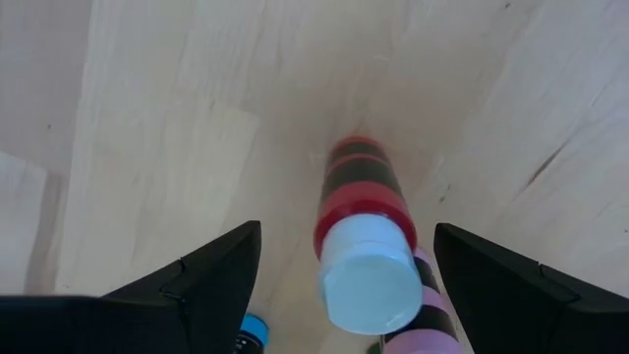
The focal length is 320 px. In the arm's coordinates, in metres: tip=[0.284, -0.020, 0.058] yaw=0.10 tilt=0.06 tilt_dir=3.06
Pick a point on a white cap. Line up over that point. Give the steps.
White cap: at (370, 280)
Spot straight below the gripper: (346, 235)
Gap right in the picture ≈ 0.005 m
Gap up in the picture ≈ 0.004 m
Picture right, in the arm's axes = (cos(yaw), sin(yaw)) = (cos(0.10), sin(0.10)) = (0.995, 0.100)
Picture up, in the arm's axes = (-sin(yaw), cos(yaw)) = (-0.100, 0.995)
Move = gap right × picture right + gap up × picture up = 0.005 × (0.995, 0.100) + 0.004 × (-0.100, 0.995) = (0.005, 0.004) m
Target = tip + move = (0.284, -0.020) + (0.005, 0.004) = (0.289, -0.016) m
Length of the move = √(0.005² + 0.004²) = 0.006 m
Lined up already (within 0.02 m)? 0.006 < 0.02, so yes
